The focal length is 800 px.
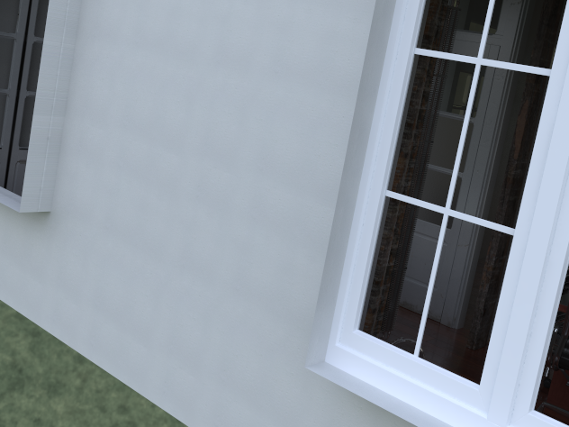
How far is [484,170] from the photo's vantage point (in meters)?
6.00

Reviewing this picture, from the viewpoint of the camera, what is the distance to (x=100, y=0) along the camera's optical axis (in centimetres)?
436

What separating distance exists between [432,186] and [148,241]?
290cm

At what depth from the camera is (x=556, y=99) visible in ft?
8.47

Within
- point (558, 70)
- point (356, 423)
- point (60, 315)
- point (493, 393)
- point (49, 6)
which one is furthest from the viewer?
point (60, 315)

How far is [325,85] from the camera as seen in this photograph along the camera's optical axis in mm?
3350

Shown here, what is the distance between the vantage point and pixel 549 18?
536cm

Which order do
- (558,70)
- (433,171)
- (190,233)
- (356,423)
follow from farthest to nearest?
1. (433,171)
2. (190,233)
3. (356,423)
4. (558,70)

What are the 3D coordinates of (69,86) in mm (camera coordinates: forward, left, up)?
(4574, 1246, 733)

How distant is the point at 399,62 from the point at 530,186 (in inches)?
27.1

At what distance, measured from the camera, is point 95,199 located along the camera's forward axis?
4436 mm

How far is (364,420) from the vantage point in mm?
3286

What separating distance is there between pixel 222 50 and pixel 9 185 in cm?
323

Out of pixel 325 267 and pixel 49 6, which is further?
pixel 49 6

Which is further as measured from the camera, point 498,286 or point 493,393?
point 498,286

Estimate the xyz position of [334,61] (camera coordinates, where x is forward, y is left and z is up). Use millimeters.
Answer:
(3316, -210, 637)

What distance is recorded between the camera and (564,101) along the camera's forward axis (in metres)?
2.55

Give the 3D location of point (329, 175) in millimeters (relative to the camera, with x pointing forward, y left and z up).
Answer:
(3356, -187, 162)

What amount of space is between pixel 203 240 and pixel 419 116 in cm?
157

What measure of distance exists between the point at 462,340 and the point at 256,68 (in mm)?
3219

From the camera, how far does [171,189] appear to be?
4.02 metres

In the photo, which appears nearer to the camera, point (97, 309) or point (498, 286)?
point (97, 309)

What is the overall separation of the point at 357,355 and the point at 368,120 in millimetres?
908
